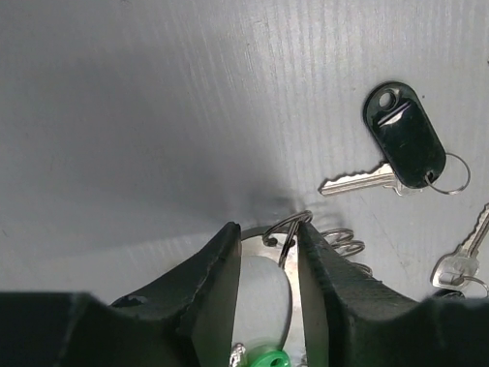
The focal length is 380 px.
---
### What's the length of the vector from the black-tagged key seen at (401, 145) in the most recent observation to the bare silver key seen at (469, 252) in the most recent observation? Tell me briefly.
Around 79 mm.

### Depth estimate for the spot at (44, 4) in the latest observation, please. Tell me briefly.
Somewhere near 114 mm.

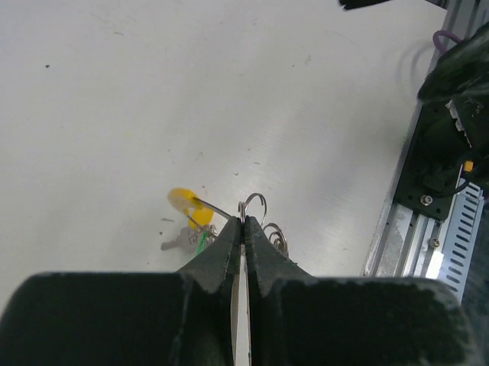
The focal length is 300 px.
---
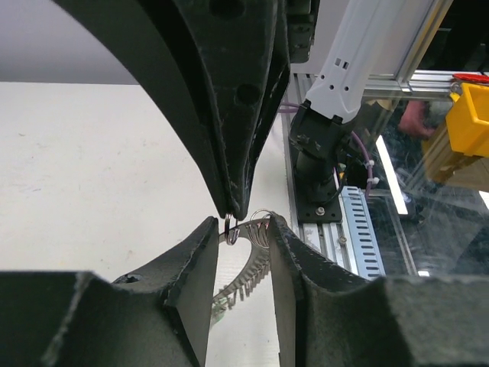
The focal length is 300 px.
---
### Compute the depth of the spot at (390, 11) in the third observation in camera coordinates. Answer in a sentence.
It's about 308 mm away.

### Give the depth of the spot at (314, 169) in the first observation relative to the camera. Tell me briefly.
Close to 151 mm.

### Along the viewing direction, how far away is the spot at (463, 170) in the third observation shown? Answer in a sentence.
The camera is 539 mm from the spot at (463, 170) in the third observation shown.

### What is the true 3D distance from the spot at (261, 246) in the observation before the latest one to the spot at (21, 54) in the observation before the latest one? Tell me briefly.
Just about 445 mm.

